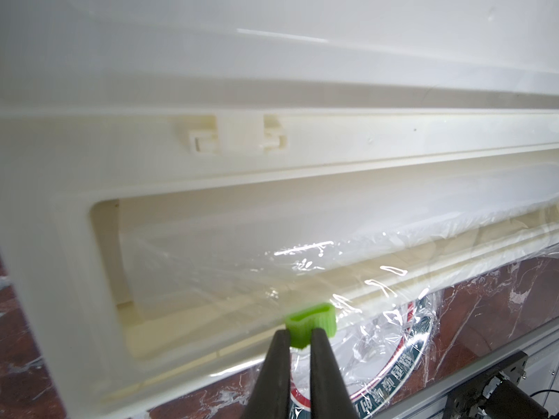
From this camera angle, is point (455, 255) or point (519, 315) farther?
point (519, 315)

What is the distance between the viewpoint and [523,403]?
1.041 ft

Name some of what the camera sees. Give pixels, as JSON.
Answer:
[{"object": "dispenser box", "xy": [57, 235]}]

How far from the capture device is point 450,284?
11.9 cm

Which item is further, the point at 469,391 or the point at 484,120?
the point at 469,391

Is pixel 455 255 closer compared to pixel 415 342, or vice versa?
pixel 455 255

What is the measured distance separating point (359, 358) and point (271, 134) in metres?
0.240

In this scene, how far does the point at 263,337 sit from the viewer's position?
94mm

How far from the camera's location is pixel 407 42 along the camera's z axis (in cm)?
6.6

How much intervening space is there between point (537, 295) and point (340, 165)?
530 mm

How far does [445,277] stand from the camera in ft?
0.391

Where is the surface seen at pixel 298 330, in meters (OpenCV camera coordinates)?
(0.007, 0.043, 0.088)

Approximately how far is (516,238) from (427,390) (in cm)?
28.0

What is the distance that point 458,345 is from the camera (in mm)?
307

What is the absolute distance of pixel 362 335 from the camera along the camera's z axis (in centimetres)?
21.6

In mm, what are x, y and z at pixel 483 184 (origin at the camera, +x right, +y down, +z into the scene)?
(108, -12, 115)

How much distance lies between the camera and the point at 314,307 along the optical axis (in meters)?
0.097

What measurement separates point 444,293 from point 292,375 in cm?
19.8
